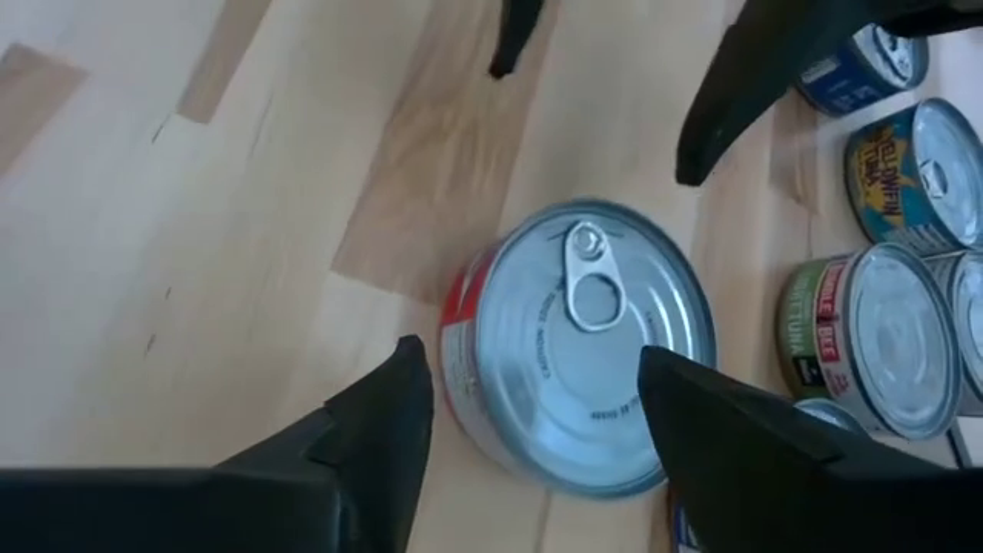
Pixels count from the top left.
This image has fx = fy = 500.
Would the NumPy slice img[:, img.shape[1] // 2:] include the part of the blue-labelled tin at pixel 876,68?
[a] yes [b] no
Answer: [a] yes
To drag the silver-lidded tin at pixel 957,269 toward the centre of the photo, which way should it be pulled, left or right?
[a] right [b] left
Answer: [b] left
